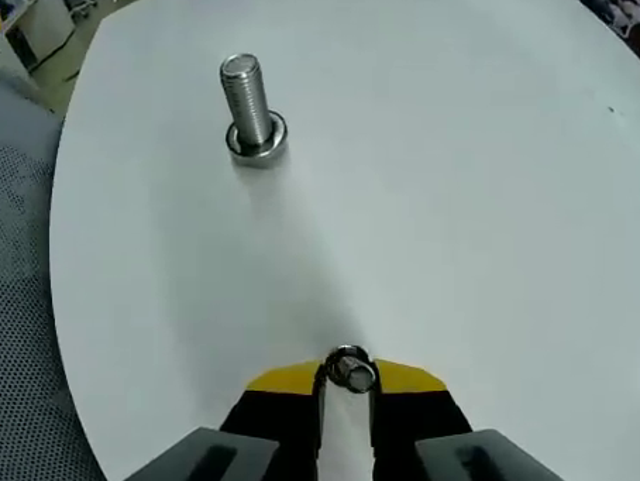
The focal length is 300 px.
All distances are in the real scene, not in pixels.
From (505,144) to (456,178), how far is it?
0.063 metres

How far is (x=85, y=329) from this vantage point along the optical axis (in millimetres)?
143

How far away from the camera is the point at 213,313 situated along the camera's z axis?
14.9 centimetres

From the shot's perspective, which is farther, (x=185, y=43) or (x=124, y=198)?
(x=185, y=43)

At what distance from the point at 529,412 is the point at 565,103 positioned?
299mm

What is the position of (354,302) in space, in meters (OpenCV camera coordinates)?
(0.018, 0.032, 0.151)

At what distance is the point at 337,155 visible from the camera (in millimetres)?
182

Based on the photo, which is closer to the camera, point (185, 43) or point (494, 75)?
point (494, 75)

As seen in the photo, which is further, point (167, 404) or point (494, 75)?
point (494, 75)

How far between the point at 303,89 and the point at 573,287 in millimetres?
244

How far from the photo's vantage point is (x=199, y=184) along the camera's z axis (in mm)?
176

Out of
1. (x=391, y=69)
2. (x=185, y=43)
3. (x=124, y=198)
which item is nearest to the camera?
(x=124, y=198)

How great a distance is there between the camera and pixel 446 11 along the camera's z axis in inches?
10.29

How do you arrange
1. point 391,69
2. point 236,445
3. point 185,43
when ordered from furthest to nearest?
point 185,43 → point 391,69 → point 236,445

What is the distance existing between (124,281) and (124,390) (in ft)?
0.221

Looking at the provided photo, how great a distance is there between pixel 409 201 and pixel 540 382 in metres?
0.144

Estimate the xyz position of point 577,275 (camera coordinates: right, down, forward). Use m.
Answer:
(0.181, 0.027, 0.151)

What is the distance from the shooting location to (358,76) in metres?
0.208

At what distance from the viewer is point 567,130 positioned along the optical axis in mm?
197

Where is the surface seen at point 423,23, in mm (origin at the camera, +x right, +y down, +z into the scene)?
(111, -236, 246)

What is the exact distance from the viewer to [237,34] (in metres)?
0.237

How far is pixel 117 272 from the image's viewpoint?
0.157 m

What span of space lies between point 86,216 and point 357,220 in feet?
0.638
